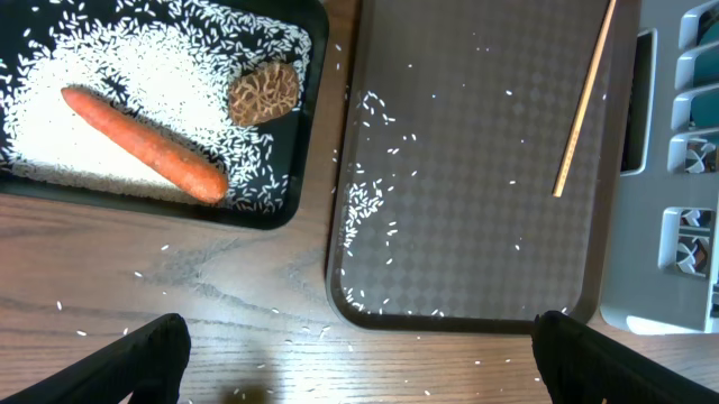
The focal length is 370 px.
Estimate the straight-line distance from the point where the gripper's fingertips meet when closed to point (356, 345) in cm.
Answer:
26.7

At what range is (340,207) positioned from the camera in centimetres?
33.0

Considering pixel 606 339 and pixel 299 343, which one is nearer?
pixel 606 339

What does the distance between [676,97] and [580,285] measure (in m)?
0.210

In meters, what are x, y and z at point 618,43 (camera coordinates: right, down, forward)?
(0.279, -0.174, 0.393)

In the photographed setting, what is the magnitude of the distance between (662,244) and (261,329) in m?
0.390

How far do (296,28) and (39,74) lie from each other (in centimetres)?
19.8

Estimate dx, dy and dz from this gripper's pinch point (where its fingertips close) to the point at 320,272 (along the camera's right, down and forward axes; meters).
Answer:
(-0.037, 0.030, 0.236)

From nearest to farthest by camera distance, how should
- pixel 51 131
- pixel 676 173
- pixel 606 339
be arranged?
1. pixel 606 339
2. pixel 51 131
3. pixel 676 173

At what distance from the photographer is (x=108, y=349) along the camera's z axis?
0.234 ft

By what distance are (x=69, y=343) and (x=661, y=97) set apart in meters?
0.581

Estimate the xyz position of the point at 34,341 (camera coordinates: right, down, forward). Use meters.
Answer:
(-0.255, 0.108, 0.281)

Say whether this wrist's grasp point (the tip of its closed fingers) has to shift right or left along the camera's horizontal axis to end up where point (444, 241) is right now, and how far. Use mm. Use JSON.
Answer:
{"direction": "right", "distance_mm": 81}

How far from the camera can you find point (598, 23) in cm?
39.0

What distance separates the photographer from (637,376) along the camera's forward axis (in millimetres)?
62

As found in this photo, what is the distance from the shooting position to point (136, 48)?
0.286 m

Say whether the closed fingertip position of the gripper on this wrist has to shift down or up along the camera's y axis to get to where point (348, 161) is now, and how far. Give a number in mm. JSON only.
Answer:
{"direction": "up", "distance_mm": 71}

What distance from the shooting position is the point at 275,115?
0.298 m

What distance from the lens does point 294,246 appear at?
1.066 ft

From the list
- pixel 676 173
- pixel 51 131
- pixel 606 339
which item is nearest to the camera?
pixel 606 339

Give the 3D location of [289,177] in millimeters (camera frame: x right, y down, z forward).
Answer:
(-64, -21, 319)

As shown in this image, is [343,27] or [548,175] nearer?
[343,27]

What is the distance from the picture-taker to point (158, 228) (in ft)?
0.979

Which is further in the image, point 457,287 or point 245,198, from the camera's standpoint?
point 457,287

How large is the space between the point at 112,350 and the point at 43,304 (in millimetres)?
295

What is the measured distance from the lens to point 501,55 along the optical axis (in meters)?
0.363

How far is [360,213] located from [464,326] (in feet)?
0.513
